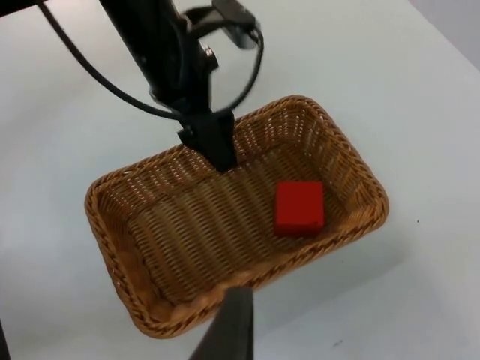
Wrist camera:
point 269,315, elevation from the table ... 0.000 m
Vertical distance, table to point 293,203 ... 0.065 m
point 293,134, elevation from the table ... 0.023 m
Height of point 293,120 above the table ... 0.041 m
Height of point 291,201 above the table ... 0.065 m
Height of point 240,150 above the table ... 0.026 m
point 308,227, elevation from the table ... 0.055 m
